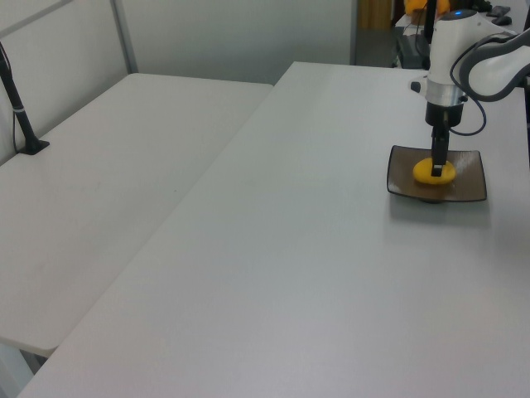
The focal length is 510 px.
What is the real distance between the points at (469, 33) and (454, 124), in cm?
19.7
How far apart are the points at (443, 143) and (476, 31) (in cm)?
22.9
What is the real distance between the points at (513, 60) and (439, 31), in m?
0.170
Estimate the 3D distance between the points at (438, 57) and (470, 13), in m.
0.096
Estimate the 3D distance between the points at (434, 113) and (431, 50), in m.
0.134
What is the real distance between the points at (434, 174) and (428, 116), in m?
0.132
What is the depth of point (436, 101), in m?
1.055
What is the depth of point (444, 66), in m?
1.009
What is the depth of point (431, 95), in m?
1.059
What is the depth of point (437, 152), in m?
1.086
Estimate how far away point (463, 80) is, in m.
0.935
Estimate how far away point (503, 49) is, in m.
0.876
